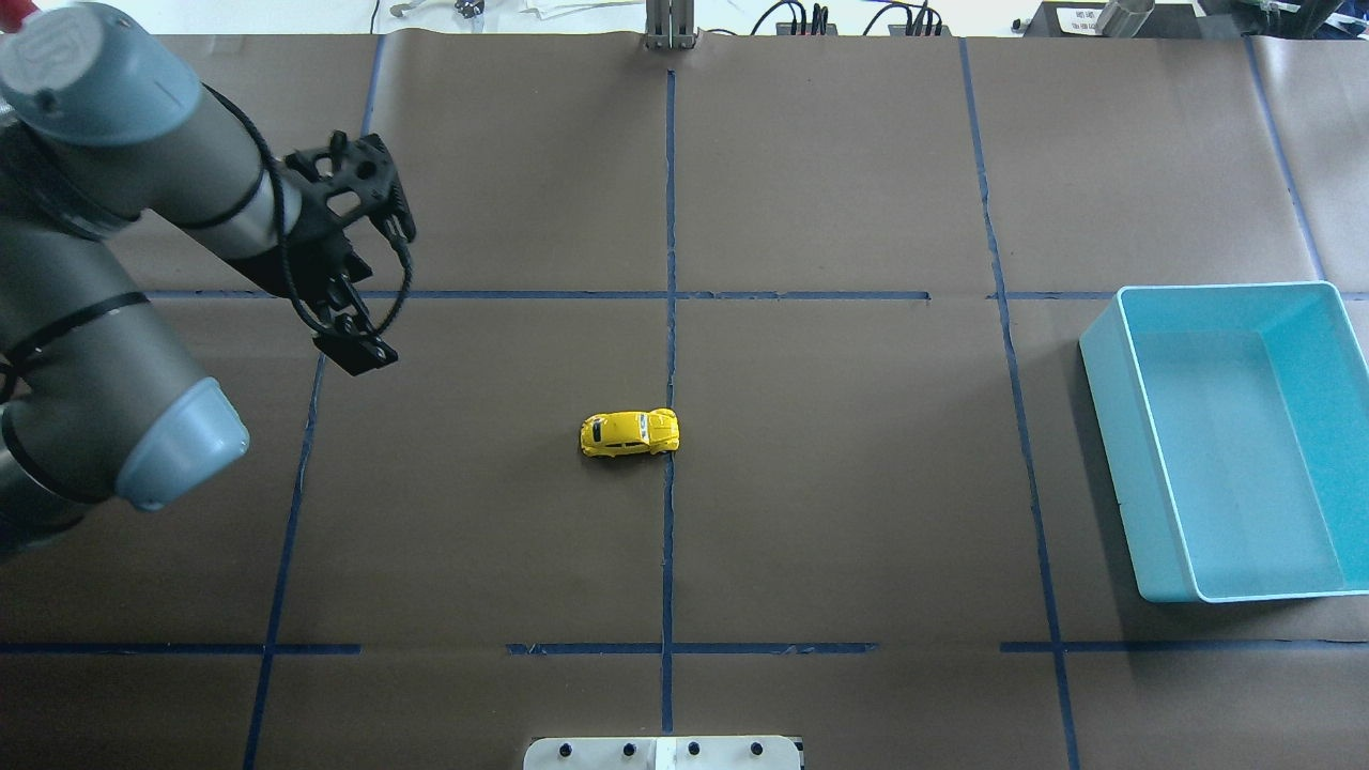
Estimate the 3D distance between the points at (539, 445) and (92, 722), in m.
0.50
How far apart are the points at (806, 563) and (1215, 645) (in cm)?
42.0
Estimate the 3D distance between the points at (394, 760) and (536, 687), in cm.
14.7
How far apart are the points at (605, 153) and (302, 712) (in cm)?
72.0
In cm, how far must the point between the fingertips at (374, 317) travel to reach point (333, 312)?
11.0
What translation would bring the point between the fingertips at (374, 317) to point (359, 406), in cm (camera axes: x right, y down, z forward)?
-8.8, 8.6, 17.1
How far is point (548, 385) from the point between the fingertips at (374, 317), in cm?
22.8
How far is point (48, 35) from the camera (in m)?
0.38
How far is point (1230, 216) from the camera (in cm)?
94.0
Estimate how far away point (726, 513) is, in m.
0.80
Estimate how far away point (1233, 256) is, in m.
0.93
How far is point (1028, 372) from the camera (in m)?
0.86
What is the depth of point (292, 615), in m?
0.76
